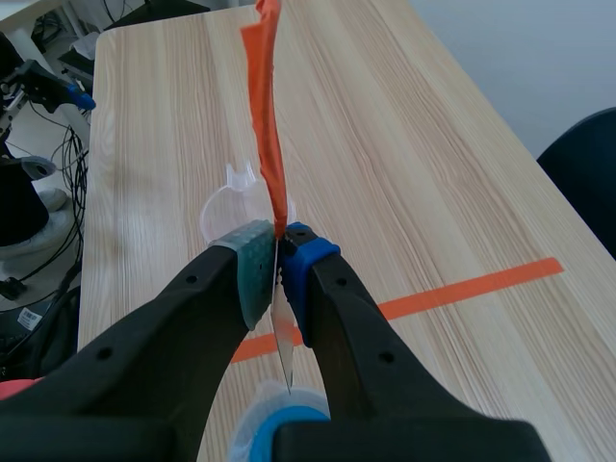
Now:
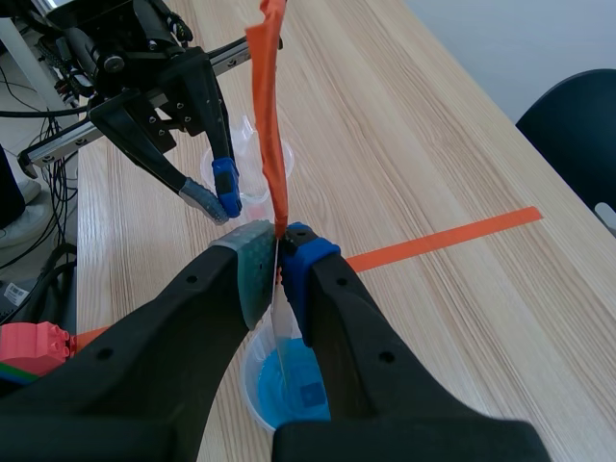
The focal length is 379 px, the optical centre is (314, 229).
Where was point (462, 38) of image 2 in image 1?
[487, 50]
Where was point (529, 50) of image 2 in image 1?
[559, 65]
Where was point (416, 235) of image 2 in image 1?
[424, 287]
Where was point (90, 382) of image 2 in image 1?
on the gripper
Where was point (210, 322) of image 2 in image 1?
on the gripper
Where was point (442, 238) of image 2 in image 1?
[452, 291]
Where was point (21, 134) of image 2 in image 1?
[47, 141]
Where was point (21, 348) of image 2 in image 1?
hidden
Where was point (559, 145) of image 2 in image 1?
[585, 185]
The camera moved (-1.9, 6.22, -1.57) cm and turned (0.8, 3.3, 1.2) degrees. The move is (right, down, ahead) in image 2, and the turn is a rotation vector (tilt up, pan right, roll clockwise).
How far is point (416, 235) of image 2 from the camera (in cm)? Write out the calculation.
Same point in image 1: (424, 287)
Lens distortion: small
Corrected for the turn = (424, 287) rotated by (-0.8, -3.3, -1.2) degrees = (402, 289)
Disparity in y = 289 - 235 = 54 px
Pixels from centre = 289 - 229 = 60 px
Depth = (focal length * move down - pixels from centre * move ahead) / disparity = (379 * 6.22 - 60 * (-1.57)) / 54 = (2357.38 - (-94.2)) / 54 = 2451.58 / 54 = 45.4 cm
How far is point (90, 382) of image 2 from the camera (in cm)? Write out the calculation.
Same point in image 1: it moves with the camera, so can't triangulate
Estimated depth ~ 5.8 cm
